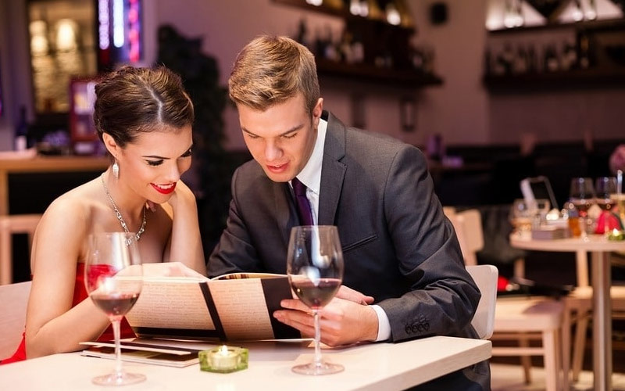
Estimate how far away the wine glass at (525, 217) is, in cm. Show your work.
Opposite edges: (524, 201), (514, 232)
Actual size ≈ 17.2 cm
Apparent size = √((524 - 514)² + (232 - 201)²) = 33 px
Focal length ≈ 910 px
Distance = focal length × actual size / apparent size = 910 × 17.2 / 33 = 474.3 cm
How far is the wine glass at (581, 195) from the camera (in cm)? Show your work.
Opposite edges: (583, 177), (580, 217)
Actual size ≈ 19.4 cm
Apparent size = √((583 - 580)² + (217 - 177)²) = 40 px
Distance = focal length × actual size / apparent size = 910 × 19.4 / 40 = 441.4 cm
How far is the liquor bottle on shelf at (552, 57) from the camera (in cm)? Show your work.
Opposite edges: (551, 45), (551, 72)
Actual size ≈ 35.9 cm
Apparent size = 72 - 45 = 27 px
Distance = focal length × actual size / apparent size = 910 × 35.9 / 27 = 1210.0 cm
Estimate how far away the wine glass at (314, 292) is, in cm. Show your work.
Opposite edges: (314, 225), (314, 375)
Actual size ≈ 25.8 cm
Apparent size = 375 - 225 = 150 px
Distance = focal length × actual size / apparent size = 910 × 25.8 / 150 = 156.5 cm
